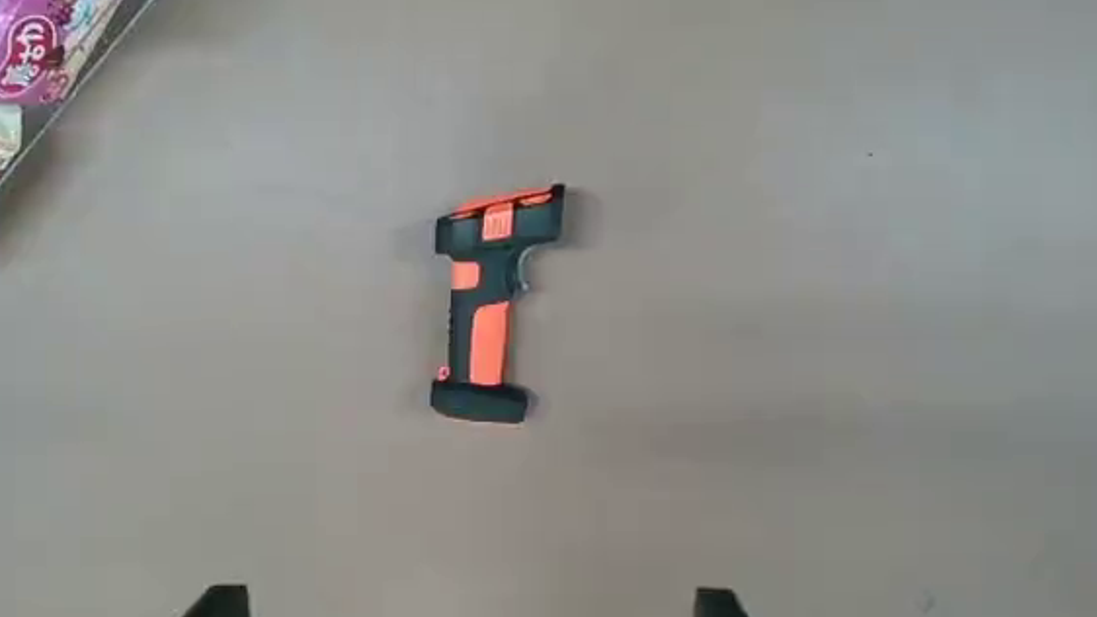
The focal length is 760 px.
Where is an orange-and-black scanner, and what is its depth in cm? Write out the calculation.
Location: (488, 235)
Endpoints: (483, 421), (502, 195)
Size in pixels = sqrt((502 - 483)**2 + (421 - 195)**2) = 227 px
Physical size ~ 18.5 cm
Depth = focal length * physical size / size in pixels = 760 * 18.5 / 227 = 61.9 cm
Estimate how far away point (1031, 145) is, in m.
0.595
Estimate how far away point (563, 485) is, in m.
0.652
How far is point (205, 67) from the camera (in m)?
0.611
